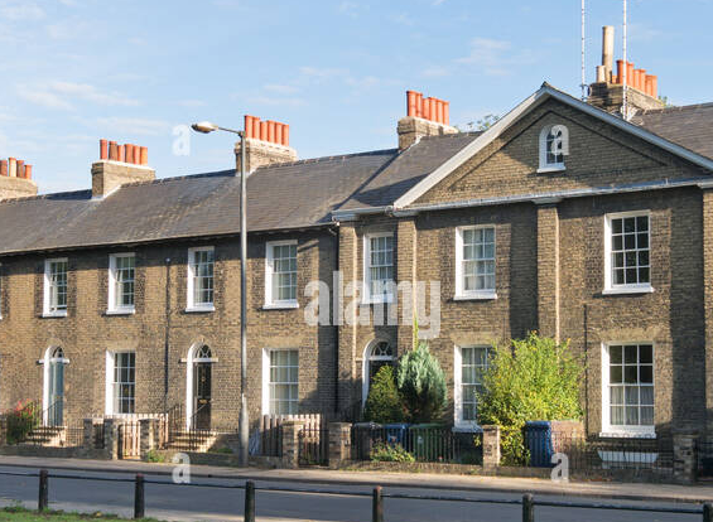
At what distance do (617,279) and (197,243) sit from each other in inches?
534

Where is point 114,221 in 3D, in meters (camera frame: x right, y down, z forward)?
(-8.15, -1.31, 40.81)

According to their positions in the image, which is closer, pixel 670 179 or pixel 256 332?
pixel 670 179

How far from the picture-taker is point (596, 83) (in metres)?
32.3

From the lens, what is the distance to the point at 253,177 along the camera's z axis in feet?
131

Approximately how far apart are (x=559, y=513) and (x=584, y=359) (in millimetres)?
10232

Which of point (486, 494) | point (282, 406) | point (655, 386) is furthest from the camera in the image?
point (282, 406)

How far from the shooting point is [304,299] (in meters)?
34.8

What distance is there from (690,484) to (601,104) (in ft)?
36.7

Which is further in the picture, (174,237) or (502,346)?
(174,237)

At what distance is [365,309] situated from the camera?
110 ft

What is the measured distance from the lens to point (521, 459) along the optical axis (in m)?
28.2

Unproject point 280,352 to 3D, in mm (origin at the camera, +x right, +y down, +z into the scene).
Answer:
(-2228, 2700, 35306)

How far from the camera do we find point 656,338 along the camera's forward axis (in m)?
28.3

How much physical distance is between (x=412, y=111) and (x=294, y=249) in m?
5.93

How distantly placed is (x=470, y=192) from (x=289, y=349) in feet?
23.8

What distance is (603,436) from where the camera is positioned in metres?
28.6

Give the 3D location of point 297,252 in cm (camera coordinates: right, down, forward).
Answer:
(-173, -22, 3530)

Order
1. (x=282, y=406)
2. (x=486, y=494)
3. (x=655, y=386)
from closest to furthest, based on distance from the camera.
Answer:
1. (x=486, y=494)
2. (x=655, y=386)
3. (x=282, y=406)

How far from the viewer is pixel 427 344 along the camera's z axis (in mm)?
31607

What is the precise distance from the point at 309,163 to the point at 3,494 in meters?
19.5

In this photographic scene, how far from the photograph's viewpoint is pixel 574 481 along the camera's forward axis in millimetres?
26489

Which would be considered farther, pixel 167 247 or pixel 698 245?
pixel 167 247
